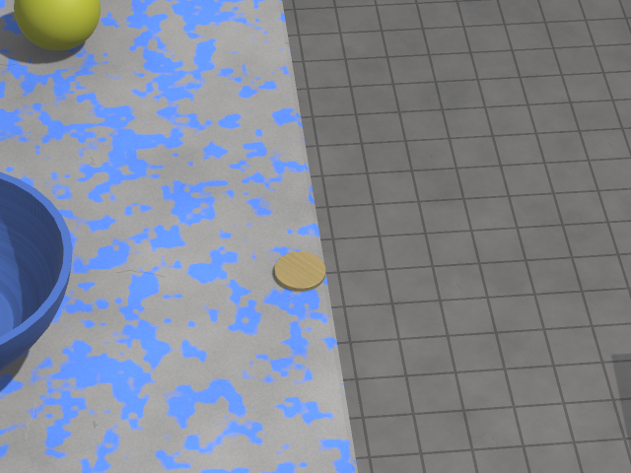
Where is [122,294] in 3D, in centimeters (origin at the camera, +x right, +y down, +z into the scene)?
(-7.0, 2.1, 70.7)

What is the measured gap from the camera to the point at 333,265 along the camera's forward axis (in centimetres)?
188.1

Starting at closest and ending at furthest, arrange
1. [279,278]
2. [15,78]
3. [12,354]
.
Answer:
1. [12,354]
2. [279,278]
3. [15,78]

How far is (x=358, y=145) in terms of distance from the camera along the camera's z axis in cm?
200.7

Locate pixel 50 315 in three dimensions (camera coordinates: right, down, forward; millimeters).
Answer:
(-89, 27, 655)

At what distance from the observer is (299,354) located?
2.256 ft

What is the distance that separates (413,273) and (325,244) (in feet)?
0.304

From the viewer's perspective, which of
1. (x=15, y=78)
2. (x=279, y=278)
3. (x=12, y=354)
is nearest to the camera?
(x=12, y=354)

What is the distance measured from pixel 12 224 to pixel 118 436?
93mm

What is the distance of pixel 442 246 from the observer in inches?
74.91

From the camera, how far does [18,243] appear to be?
0.700 metres

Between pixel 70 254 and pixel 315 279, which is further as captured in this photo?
pixel 315 279

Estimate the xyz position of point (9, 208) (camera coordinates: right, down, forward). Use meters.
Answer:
(-0.110, -0.010, 0.699)

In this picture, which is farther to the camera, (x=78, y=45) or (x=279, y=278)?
(x=78, y=45)

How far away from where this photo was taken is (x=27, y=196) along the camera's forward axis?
69.1 centimetres

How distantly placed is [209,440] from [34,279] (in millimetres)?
91

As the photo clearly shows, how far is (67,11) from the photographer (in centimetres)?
78.2

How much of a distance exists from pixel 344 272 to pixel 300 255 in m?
1.155

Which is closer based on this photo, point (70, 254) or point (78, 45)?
point (70, 254)

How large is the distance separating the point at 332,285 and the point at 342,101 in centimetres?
27.1

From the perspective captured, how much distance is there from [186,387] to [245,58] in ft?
0.597

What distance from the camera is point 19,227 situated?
2.292ft

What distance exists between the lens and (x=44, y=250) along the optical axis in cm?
69.0
